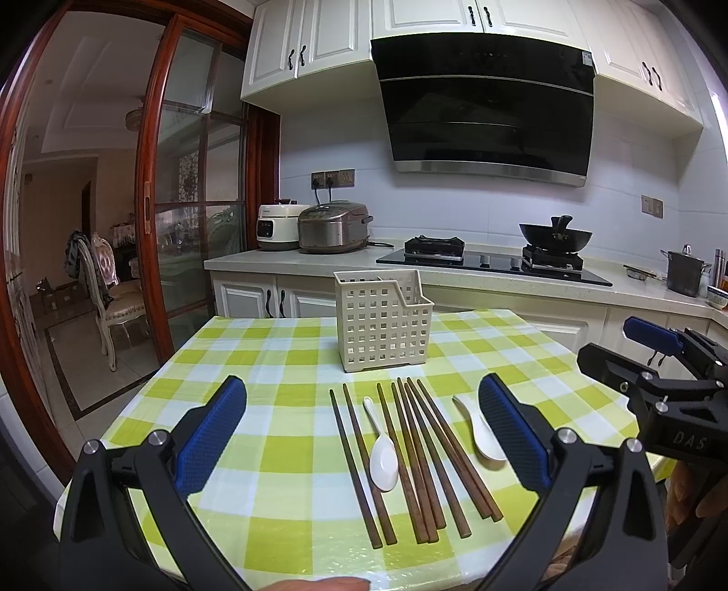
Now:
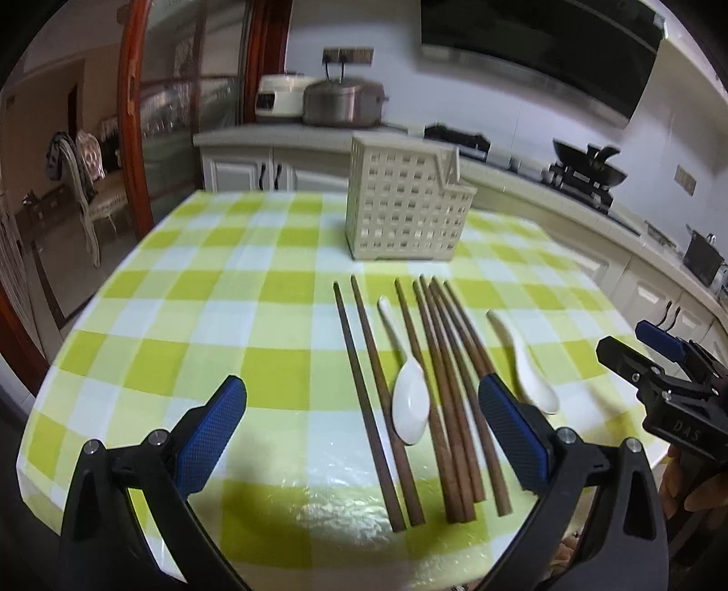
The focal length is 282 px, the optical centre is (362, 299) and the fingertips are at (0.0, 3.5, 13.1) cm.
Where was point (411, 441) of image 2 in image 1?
[386, 489]
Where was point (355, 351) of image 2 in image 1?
[345, 435]
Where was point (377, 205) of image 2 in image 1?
[357, 329]
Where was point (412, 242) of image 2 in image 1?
[389, 353]
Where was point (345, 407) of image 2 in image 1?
[338, 470]
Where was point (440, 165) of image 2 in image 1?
[400, 291]
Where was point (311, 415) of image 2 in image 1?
[314, 476]
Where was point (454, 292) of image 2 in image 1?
[425, 387]
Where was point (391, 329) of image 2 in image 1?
[372, 419]
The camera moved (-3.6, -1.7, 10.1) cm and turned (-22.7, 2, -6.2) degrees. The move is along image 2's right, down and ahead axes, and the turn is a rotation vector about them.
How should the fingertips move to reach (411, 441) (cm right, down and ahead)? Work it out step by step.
Match in image 1: (386, 489)
Lens distortion: too large to triangulate
Estimated depth: about 17.6 cm
Right of the camera: about 3.4 cm
Down from the camera: about 9.9 cm
Offset = (right, down, depth) - fingertips = (3.4, 9.9, 17.6) - (0.0, 3.5, 13.1) = (3.4, 6.4, 4.5) cm
Between the fingers? no
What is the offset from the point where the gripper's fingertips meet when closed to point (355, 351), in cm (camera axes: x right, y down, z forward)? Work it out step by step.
Match in image 1: (345, 435)
Lens distortion: too large to triangulate
Estimated depth: about 24.0 cm
Right of the camera = (x - centre x) * depth / focal length = (355 - 362) * 24.0 / 282 = -0.6 cm
Down from the camera = (y - centre y) * depth / focal length = (351 - 299) * 24.0 / 282 = 4.4 cm
Offset = (right, down, depth) - fingertips = (-0.6, 4.4, 24.0) - (0.0, 3.5, 13.1) = (-0.6, 0.9, 10.9) cm
Between the fingers? no
